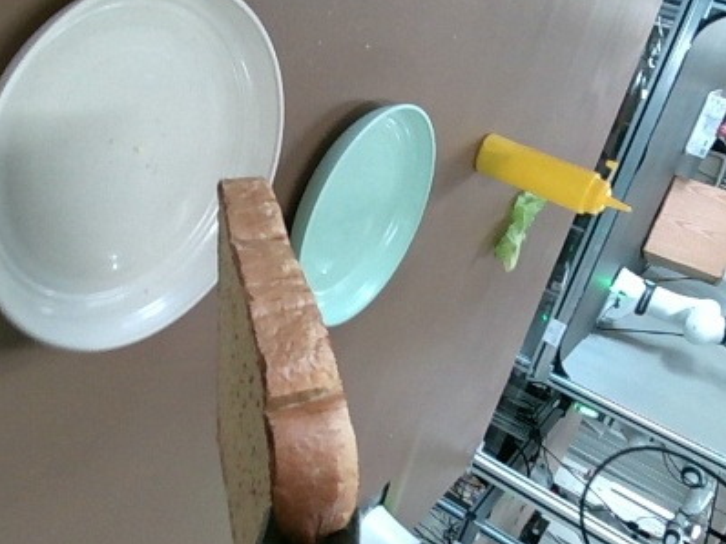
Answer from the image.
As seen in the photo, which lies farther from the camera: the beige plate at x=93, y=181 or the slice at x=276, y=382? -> the beige plate
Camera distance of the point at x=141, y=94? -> 36 cm
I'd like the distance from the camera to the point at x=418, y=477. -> 134 cm
